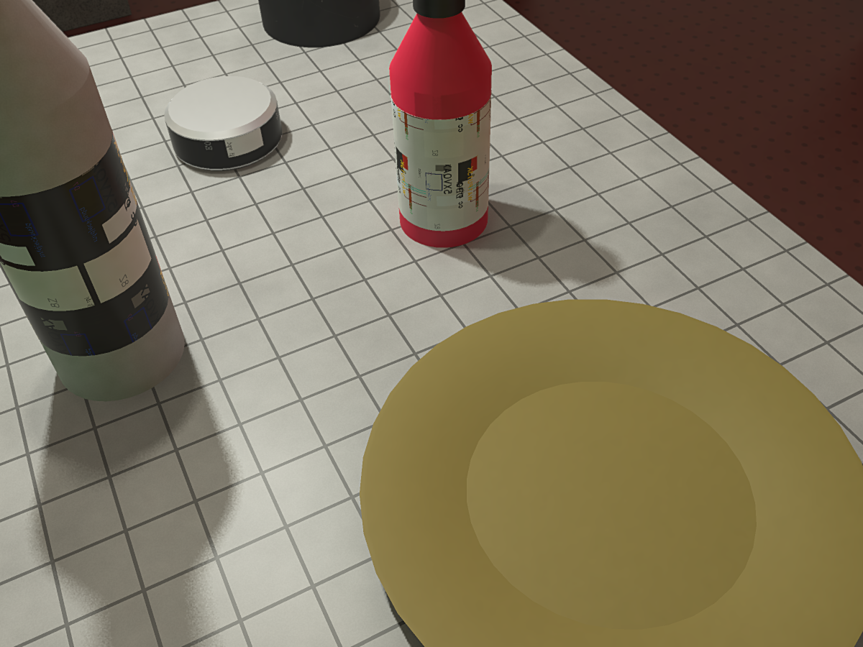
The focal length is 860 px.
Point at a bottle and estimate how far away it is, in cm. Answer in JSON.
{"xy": [441, 126], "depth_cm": 51.3}
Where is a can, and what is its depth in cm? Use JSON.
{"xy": [224, 123], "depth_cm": 63.1}
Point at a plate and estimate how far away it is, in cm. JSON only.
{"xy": [612, 489], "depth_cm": 44.5}
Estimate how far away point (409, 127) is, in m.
0.52
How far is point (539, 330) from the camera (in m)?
0.51
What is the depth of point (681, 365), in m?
0.49
